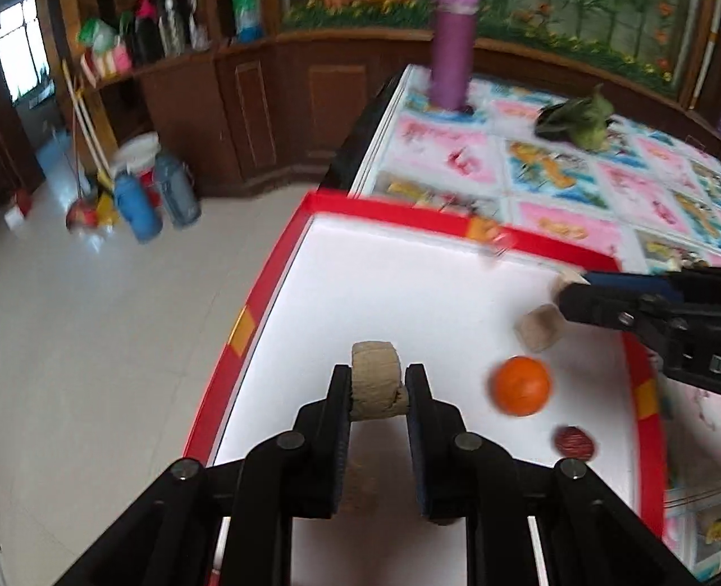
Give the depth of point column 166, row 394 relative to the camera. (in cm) 92.4 cm.
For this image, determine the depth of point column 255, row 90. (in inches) 44.7 in.
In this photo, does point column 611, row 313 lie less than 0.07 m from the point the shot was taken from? No.
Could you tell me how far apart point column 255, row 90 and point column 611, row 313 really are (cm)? 140.0 cm.
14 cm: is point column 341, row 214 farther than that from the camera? Yes.
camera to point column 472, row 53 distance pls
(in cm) 37.4 cm.
